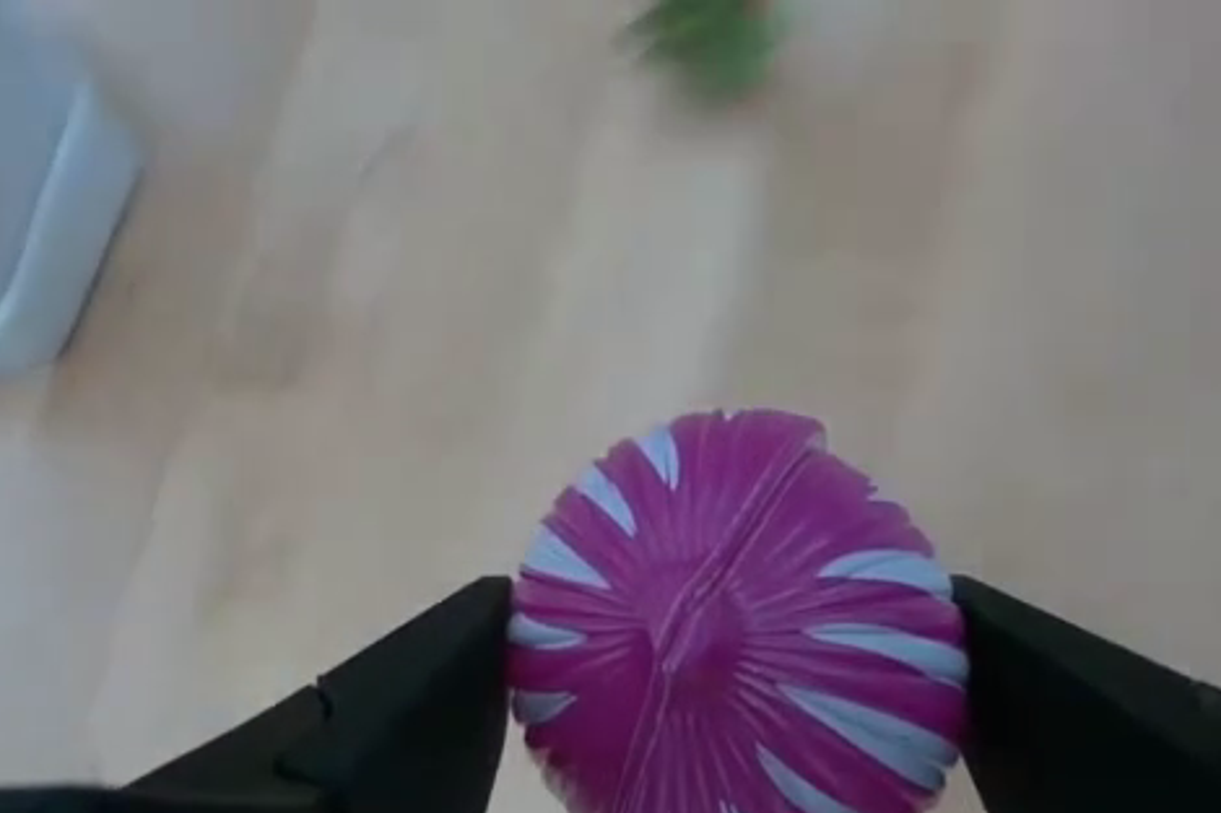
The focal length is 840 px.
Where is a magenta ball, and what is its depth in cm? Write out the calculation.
Position in the image: (739, 645)
Endpoints: (549, 783), (930, 545)
Size in pixels = √((930 - 549)² + (783 - 545)²) = 449 px
Physical size ≈ 4.8 cm
Distance = focal length × physical size / size in pixels = 840 × 4.8 / 449 = 9.0 cm
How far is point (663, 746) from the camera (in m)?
0.085
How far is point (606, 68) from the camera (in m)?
0.230
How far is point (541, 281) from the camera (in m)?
0.224
